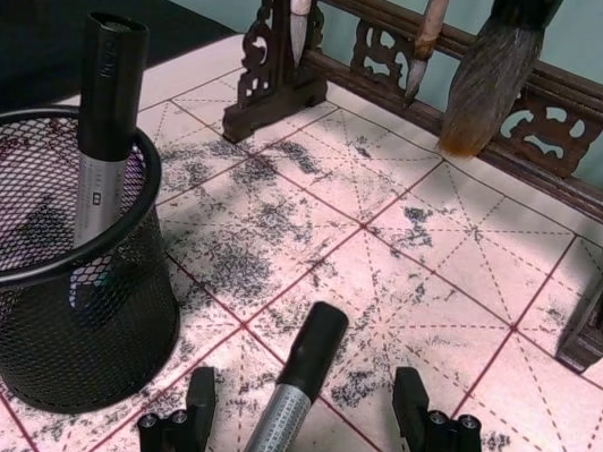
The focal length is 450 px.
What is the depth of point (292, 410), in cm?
17.6
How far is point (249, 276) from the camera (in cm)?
23.6
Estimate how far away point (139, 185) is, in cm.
16.8
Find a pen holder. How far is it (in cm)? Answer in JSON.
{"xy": [74, 347], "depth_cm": 15.1}
